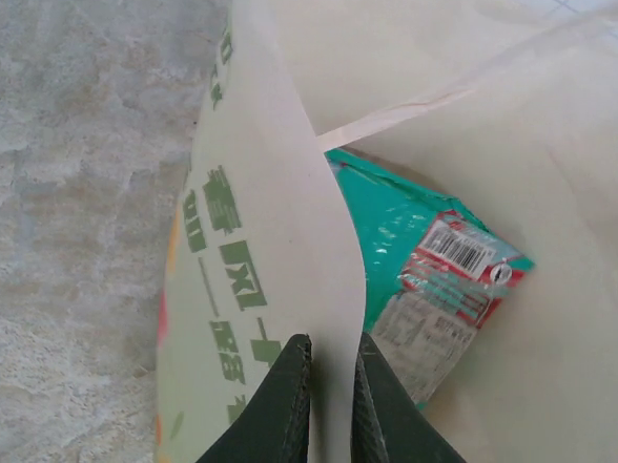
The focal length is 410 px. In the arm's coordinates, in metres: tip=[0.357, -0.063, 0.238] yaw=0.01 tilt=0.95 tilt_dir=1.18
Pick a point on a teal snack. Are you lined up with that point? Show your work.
Teal snack: at (432, 264)
Spot straight below the gripper: (331, 354)
Gap right in the image ≈ 0.094 m
Gap up in the image ≈ 0.047 m
Image right, in the arm's axes = (cos(yaw), sin(yaw)) = (cos(0.01), sin(0.01)) = (1.000, 0.010)
Image up, in the arm's axes = (-sin(yaw), cos(yaw)) = (-0.010, 1.000)
Move = gap right * image right + gap up * image up = 0.094 * (1.000, 0.010) + 0.047 * (-0.010, 1.000) = (0.094, 0.048) m
New position = tip + move = (0.357, -0.063) + (0.094, 0.048) = (0.451, -0.015) m
Length of the move = sqrt(0.094^2 + 0.048^2) = 0.106 m
Lined up (within 0.02 m)? 0.106 >= 0.02, so no
